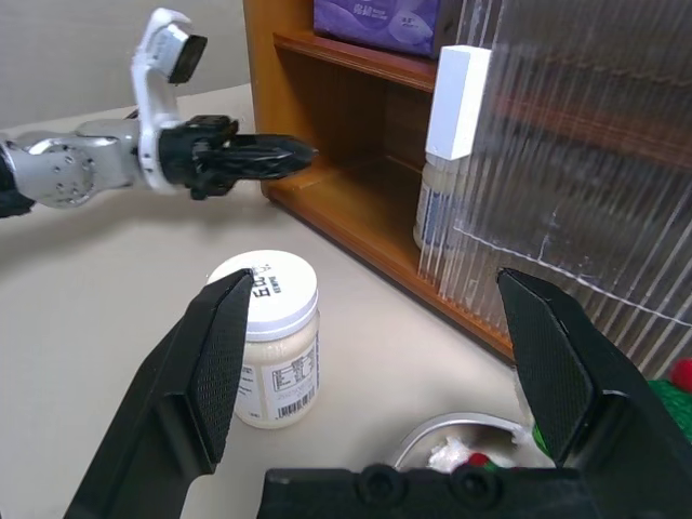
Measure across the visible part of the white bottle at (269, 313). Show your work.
Real size ≈ 10.3 cm
Opposite edges: (256, 251), (292, 423)
Apparent size = √((292 - 256)² + (423 - 251)²) = 176 px
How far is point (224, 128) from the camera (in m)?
0.332
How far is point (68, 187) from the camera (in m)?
0.320
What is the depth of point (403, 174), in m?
0.487
